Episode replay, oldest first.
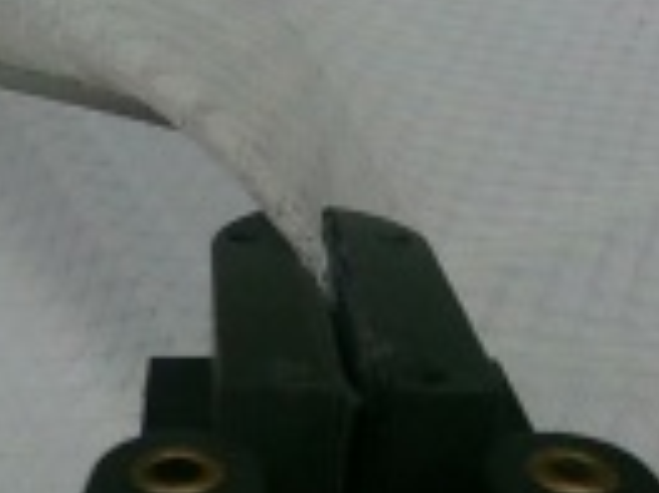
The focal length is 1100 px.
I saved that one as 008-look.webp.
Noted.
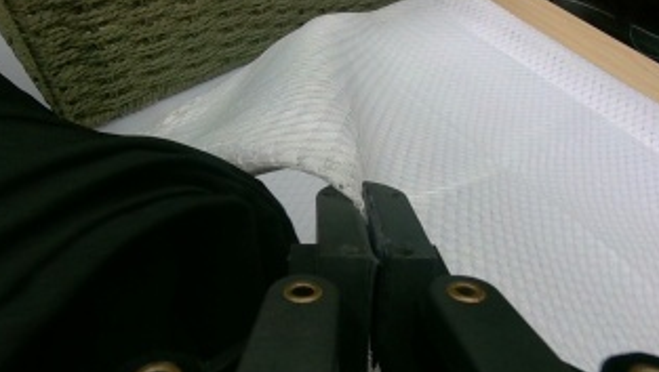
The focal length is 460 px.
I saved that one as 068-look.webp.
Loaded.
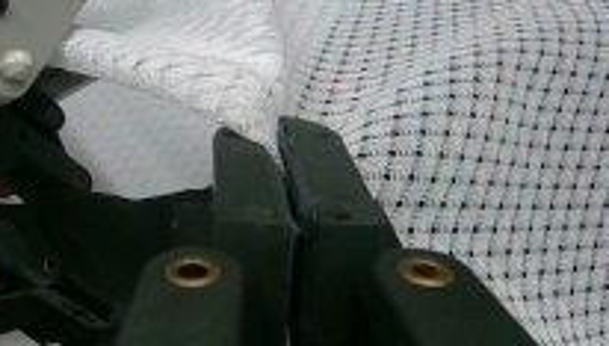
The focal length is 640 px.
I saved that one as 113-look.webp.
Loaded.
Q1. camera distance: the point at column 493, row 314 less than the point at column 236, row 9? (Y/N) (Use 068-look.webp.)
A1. Y.

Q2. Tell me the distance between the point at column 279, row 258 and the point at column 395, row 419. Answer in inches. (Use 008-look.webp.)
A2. Straight line: 1.0 inches.

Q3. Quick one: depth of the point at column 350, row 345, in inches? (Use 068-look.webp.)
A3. It's 3.2 inches away.

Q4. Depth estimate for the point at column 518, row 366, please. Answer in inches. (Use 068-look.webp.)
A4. About 2.2 inches.

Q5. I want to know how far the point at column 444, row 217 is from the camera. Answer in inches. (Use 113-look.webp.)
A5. Roughly 7.8 inches from the viewpoint.

